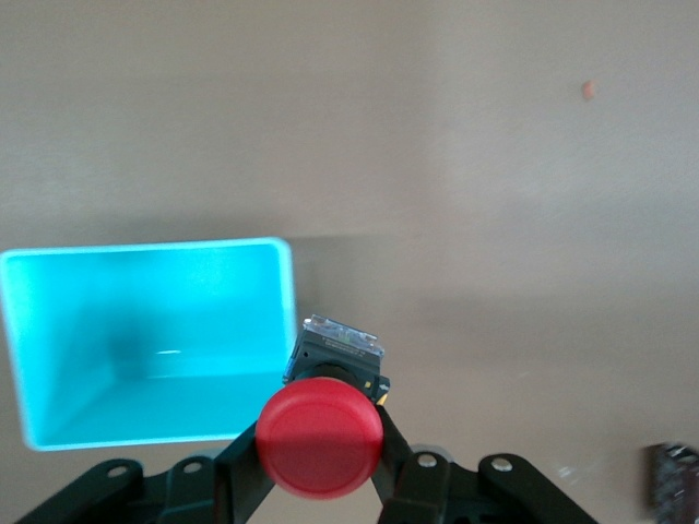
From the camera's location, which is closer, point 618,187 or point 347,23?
point 347,23

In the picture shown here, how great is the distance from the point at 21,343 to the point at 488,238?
0.921 feet

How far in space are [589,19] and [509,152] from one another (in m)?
0.097

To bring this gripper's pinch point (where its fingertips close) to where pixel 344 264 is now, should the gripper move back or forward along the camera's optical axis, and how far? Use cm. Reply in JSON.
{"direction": "forward", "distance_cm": 12.3}

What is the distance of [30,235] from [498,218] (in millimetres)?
311

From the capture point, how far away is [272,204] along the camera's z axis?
0.279 metres

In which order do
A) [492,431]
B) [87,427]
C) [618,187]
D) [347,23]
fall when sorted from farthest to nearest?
[492,431], [618,187], [347,23], [87,427]

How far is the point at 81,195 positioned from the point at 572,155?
0.326 m

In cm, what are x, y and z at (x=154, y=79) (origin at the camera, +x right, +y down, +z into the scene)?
(-12.5, -11.8, 26.5)

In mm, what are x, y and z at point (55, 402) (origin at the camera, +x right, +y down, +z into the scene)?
(-169, 77, 238)

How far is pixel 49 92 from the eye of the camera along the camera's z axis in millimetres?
263

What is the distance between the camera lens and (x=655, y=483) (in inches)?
12.66

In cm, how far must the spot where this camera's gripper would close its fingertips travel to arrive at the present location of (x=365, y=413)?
4.8

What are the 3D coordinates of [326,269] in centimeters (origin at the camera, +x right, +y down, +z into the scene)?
(-1.8, 0.2, 28.7)

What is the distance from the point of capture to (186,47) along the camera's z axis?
0.263 meters

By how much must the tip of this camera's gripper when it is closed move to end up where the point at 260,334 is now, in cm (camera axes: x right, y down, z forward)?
(-5.3, -1.6, 12.7)

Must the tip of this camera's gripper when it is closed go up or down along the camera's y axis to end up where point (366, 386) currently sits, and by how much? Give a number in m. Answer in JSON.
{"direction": "up", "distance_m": 0.020}

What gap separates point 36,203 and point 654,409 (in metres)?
0.459

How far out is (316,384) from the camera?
0.406 feet

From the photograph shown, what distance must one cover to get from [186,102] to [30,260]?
0.129 metres

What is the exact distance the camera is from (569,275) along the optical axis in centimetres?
29.6

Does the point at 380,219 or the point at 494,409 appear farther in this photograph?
the point at 494,409

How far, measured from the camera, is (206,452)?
0.983ft

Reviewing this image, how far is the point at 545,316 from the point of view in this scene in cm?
30.0

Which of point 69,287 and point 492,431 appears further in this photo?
point 492,431

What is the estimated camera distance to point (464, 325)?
0.978 feet

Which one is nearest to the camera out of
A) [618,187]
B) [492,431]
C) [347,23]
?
[347,23]
